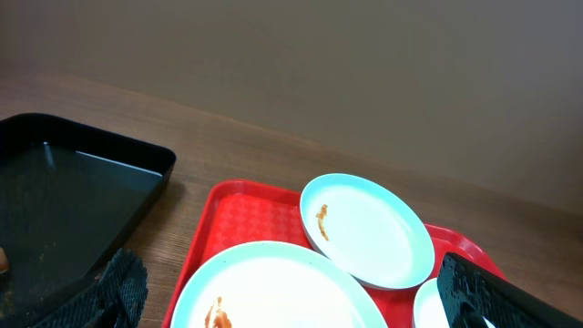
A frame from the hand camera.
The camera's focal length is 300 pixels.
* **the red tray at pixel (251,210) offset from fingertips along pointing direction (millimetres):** 241
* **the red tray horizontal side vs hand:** left
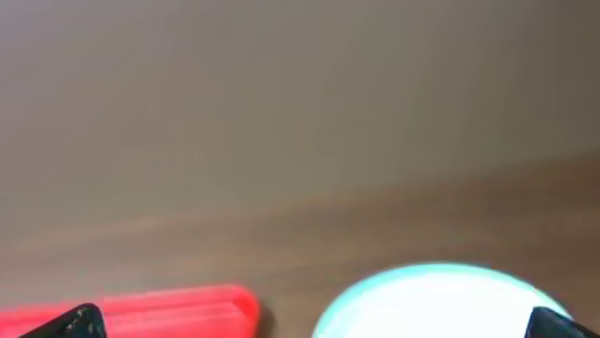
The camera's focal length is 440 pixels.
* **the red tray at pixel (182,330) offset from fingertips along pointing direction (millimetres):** 243
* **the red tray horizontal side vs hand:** left
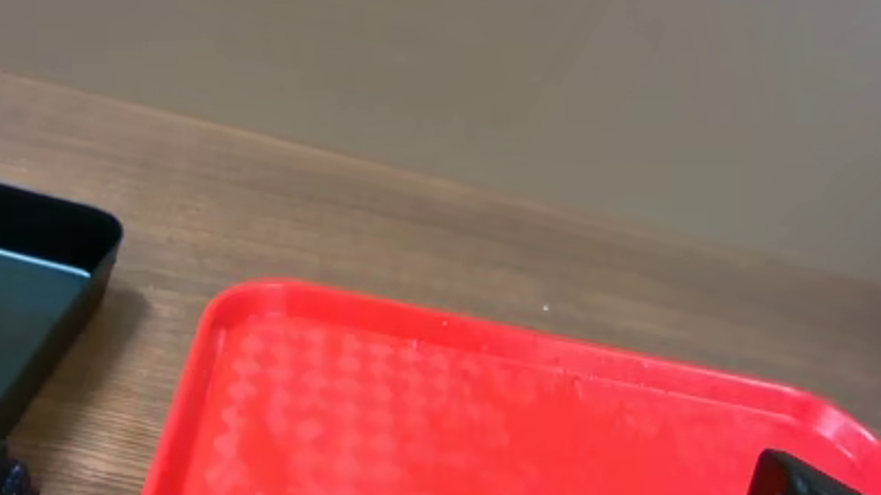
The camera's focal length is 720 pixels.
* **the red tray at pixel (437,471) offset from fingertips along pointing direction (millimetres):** 179
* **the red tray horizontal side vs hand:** right
